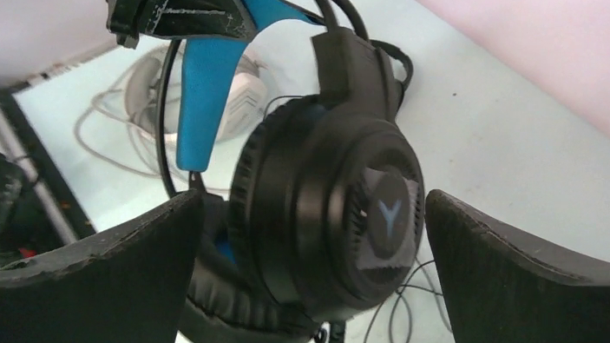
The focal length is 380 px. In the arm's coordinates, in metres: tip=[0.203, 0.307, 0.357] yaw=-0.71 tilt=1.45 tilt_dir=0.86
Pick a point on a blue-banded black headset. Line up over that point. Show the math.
Blue-banded black headset: at (307, 253)
Where the gripper would land: (312, 198)
Error right in the image ≈ -0.002 m
Error up in the image ≈ -0.024 m
Image right, in the arm's axes = (cos(yaw), sin(yaw)) = (cos(-0.71), sin(-0.71)) = (0.758, -0.652)
Image up, in the arm's axes = (-sin(yaw), cos(yaw)) = (0.652, 0.758)
Move = error right * image right + error up * image up = -0.002 * (0.758, -0.652) + (-0.024) * (0.652, 0.758) = (-0.017, -0.017) m
Target = tip + move = (0.203, 0.307) + (-0.017, -0.017) = (0.186, 0.290) m
Length of the move = sqrt((-0.017)^2 + (-0.017)^2) = 0.024 m
Lined up before the move (within 0.02 m)? 0.024 >= 0.02, so no
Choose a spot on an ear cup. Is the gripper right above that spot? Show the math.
Ear cup: at (231, 326)
Where the gripper would land: (312, 198)
Error right in the image ≈ -0.031 m
Error up in the image ≈ -0.044 m
Image right, in the arm's axes = (cos(yaw), sin(yaw)) = (cos(-0.71), sin(-0.71)) = (0.758, -0.652)
Image up, in the arm's axes = (-sin(yaw), cos(yaw)) = (0.652, 0.758)
Move = error right * image right + error up * image up = -0.031 * (0.758, -0.652) + (-0.044) * (0.652, 0.758) = (-0.052, -0.013) m
Target = tip + move = (0.203, 0.307) + (-0.052, -0.013) = (0.151, 0.294) m
Length of the move = sqrt((-0.052)^2 + (-0.013)^2) = 0.054 m
Lined up (within 0.02 m)? 0.054 >= 0.02, so no
